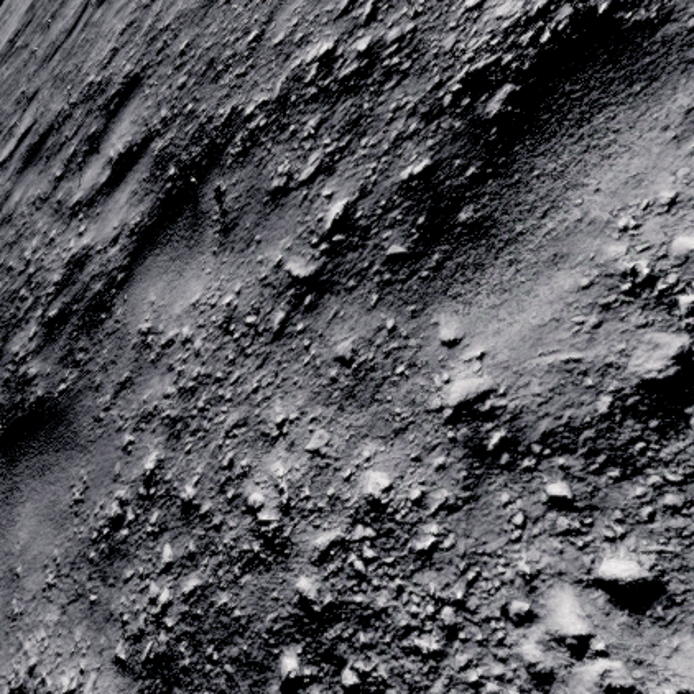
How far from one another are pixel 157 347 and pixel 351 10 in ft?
6.20

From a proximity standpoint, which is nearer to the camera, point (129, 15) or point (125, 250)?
point (125, 250)

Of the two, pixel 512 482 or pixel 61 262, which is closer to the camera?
pixel 512 482

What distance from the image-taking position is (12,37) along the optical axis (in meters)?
14.9

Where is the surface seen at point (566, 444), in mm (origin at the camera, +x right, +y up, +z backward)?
(501, -219, -1188)

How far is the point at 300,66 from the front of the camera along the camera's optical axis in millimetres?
2601

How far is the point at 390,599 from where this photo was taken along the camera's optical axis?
1.37 m

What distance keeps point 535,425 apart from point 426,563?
44 cm

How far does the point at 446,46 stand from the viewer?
190cm

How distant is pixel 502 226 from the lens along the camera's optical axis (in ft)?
4.87

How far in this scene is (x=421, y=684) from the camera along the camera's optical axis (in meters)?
1.25

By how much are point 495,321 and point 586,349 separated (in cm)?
26

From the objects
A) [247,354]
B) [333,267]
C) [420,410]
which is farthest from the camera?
[247,354]

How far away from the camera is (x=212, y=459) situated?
204 cm

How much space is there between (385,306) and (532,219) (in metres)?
0.52

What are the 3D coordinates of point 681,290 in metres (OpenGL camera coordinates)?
(0.74, 0.13, -1.12)

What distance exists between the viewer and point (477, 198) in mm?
1577

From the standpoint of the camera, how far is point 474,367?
141 cm

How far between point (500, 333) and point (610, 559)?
58 cm

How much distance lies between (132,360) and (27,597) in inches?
48.2

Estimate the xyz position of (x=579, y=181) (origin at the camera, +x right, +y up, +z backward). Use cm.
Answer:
(63, 45, -136)

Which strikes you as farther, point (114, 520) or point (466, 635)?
point (114, 520)

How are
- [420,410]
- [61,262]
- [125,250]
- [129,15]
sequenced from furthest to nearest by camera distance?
[129,15], [61,262], [125,250], [420,410]
